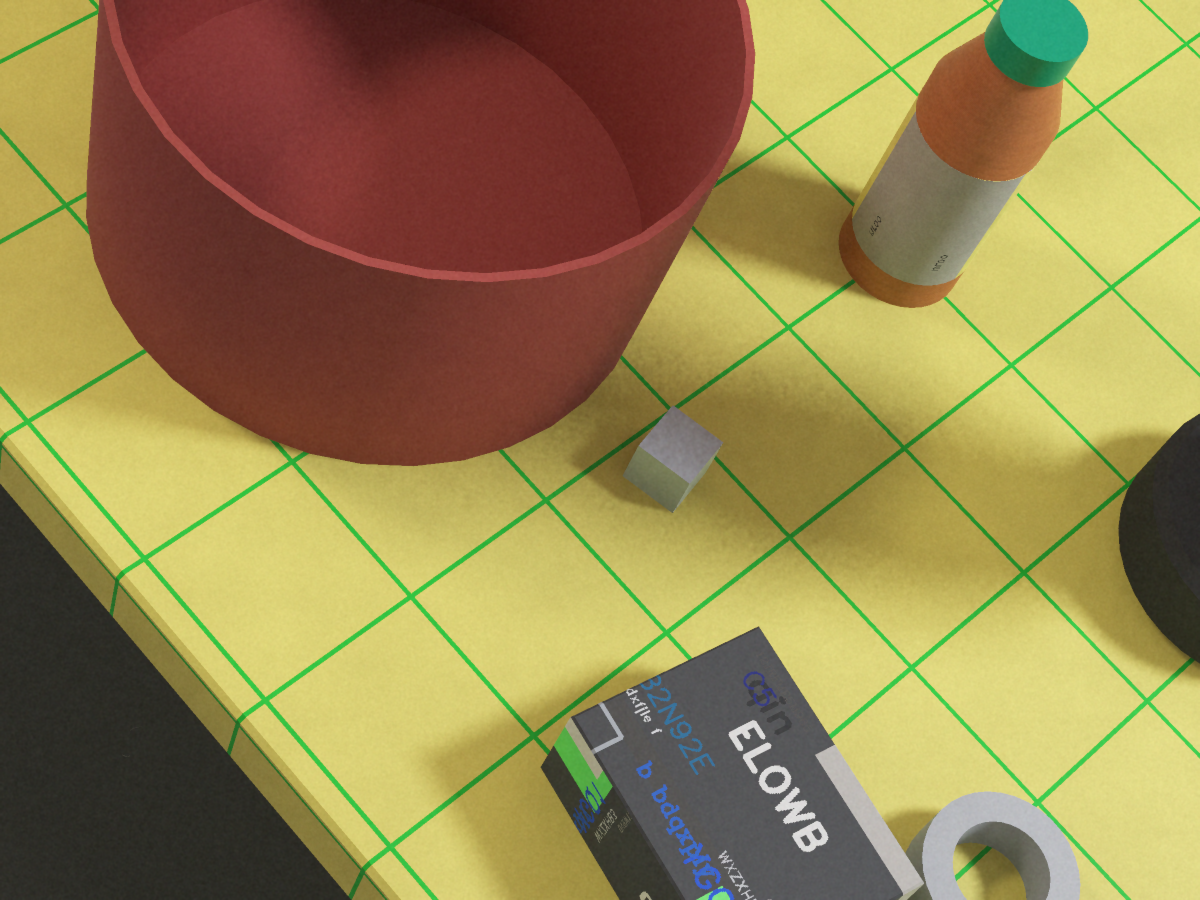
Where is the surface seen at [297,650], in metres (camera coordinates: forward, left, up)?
(0.749, 0.093, -0.061)

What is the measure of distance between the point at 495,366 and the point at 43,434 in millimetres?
145

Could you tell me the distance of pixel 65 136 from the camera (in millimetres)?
819

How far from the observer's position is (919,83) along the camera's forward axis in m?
0.925

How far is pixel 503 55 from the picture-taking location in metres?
0.877

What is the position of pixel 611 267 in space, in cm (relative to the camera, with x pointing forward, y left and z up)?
(71.4, -0.3, 5.3)

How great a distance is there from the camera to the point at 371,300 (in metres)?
0.700

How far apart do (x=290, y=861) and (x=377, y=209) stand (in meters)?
0.821

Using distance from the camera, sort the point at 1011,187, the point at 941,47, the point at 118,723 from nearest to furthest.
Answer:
the point at 1011,187 < the point at 941,47 < the point at 118,723

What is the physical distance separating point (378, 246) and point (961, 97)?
0.200 metres

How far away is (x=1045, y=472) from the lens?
2.793 ft

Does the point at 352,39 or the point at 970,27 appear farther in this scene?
the point at 970,27

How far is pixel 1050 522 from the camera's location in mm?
841

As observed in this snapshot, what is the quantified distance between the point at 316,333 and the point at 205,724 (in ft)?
0.430

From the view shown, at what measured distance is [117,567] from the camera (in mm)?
748

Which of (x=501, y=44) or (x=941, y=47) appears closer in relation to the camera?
(x=501, y=44)

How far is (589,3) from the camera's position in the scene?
844 mm

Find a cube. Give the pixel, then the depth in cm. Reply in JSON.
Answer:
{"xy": [672, 459], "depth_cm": 79.1}
